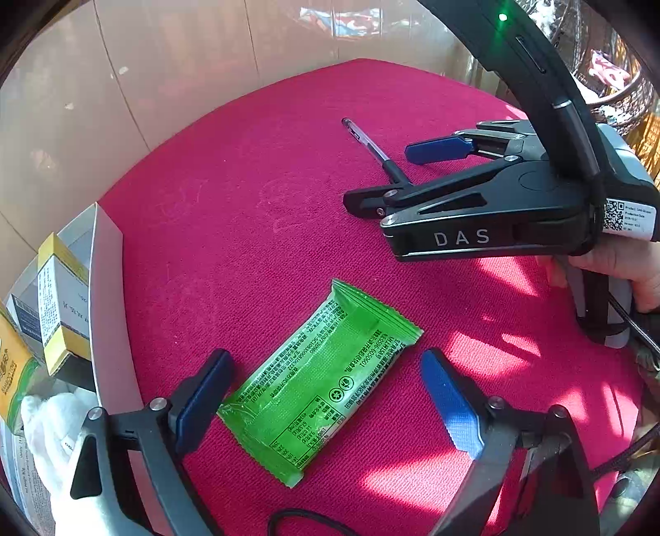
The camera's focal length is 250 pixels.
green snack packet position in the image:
319,385
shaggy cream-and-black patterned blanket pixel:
Can't see any shaggy cream-and-black patterned blanket.
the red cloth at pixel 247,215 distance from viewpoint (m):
0.161
